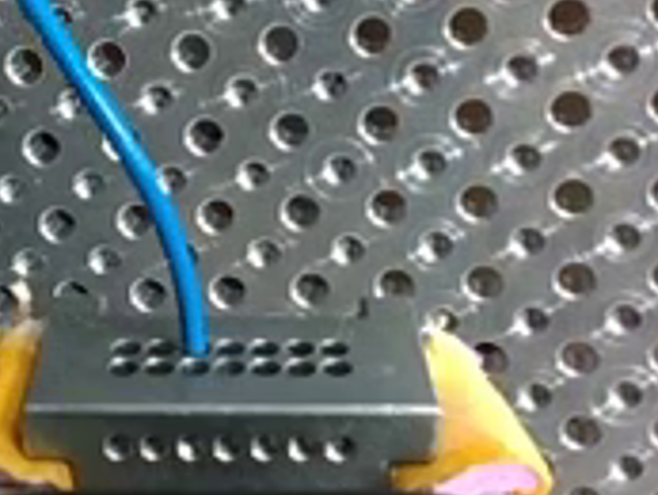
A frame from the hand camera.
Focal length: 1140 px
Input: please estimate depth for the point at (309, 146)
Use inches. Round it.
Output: approx. 10 inches
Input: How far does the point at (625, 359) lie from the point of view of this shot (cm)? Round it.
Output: approx. 27 centimetres
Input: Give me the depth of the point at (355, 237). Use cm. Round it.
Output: approx. 27 centimetres
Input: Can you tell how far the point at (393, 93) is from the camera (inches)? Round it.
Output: approx. 10 inches
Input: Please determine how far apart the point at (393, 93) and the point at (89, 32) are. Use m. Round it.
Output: approx. 0.07 metres
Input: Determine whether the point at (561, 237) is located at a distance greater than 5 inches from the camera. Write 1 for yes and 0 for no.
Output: 1
